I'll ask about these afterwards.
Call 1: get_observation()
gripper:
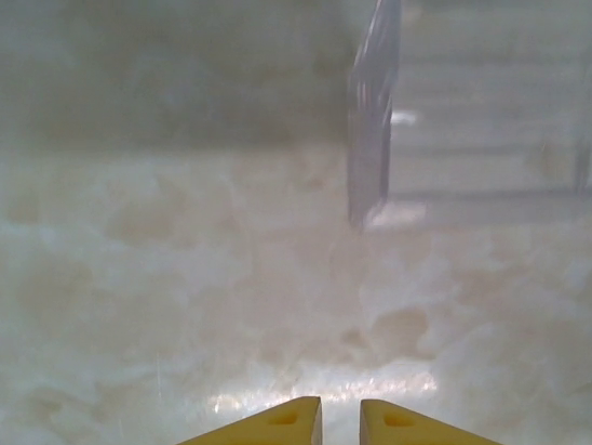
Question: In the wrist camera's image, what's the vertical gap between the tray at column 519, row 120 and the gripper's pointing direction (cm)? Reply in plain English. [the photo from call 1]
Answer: Roughly 4.8 cm up.

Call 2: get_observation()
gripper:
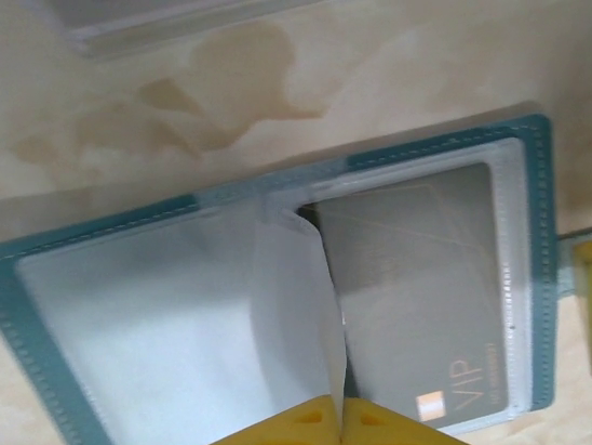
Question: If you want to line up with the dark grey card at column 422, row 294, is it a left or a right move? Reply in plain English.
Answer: My answer: right.

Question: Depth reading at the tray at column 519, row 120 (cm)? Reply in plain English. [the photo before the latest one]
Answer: That's 17.8 cm.

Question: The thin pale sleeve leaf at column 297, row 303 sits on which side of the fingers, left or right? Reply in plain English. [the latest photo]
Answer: Left, that's it.

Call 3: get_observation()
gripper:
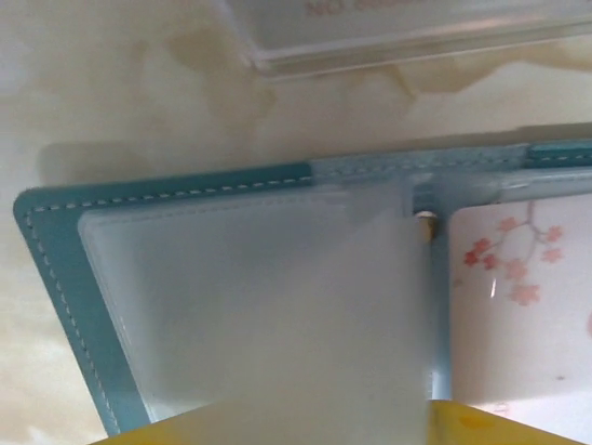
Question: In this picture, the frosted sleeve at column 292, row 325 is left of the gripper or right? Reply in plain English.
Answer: For the frosted sleeve at column 292, row 325, it's left.

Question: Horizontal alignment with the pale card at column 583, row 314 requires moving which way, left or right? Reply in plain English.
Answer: Right, no doubt.

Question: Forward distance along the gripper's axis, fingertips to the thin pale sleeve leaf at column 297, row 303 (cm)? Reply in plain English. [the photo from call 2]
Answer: Approximately 4.1 cm.

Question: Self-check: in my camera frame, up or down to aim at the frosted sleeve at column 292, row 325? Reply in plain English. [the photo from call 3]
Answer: Shift up, then it points at the frosted sleeve at column 292, row 325.

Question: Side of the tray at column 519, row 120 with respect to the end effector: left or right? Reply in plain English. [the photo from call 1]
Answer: Right!

